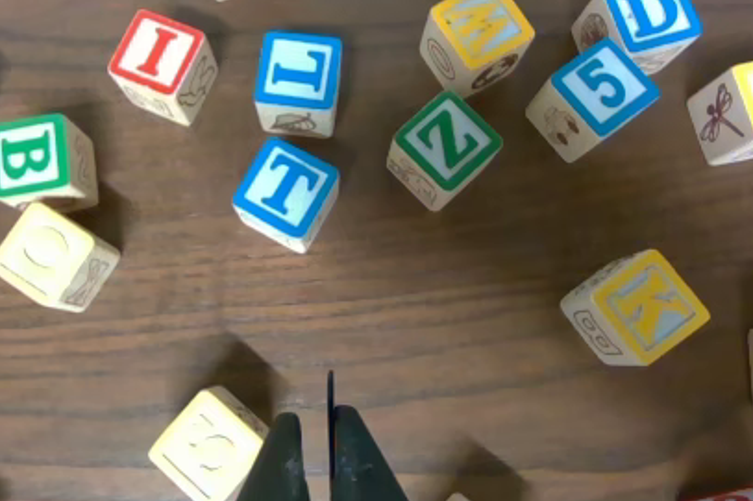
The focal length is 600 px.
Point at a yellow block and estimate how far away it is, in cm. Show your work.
Position in the image: (646, 300)
Opposite edges: (619, 268), (678, 342)
Apparent size = √((678 - 619)² + (342 - 268)²) = 95 px
Real size ≈ 3.1 cm
Distance from the camera = focal length × real size / apparent size = 600 × 3.1 / 95 = 19.6 cm
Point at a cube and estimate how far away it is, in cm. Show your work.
Position in the image: (596, 93)
Opposite edges: (564, 66), (615, 131)
Apparent size = √((615 - 564)² + (131 - 66)²) = 83 px
Real size ≈ 3.1 cm
Distance from the camera = focal length × real size / apparent size = 600 × 3.1 / 83 = 22.4 cm
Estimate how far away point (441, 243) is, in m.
0.24
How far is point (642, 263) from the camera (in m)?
0.21
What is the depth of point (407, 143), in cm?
22.0
